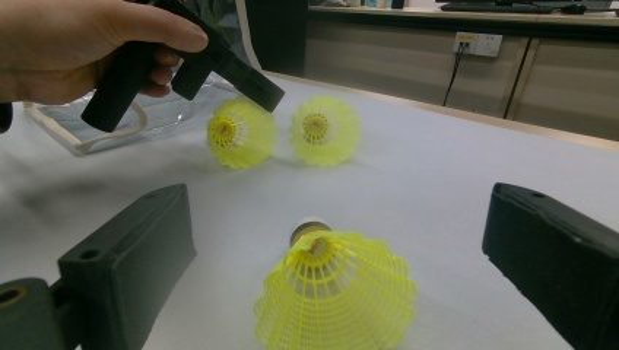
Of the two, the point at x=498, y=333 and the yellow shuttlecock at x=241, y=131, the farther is the yellow shuttlecock at x=241, y=131.
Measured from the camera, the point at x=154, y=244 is 66 mm away.
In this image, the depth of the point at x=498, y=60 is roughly 1225 mm.
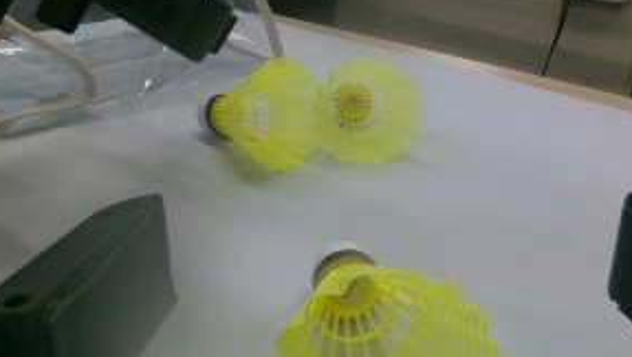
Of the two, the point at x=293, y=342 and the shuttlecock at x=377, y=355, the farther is the shuttlecock at x=377, y=355.
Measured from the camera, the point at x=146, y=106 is 365 mm away.
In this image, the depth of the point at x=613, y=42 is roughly 1238 mm.
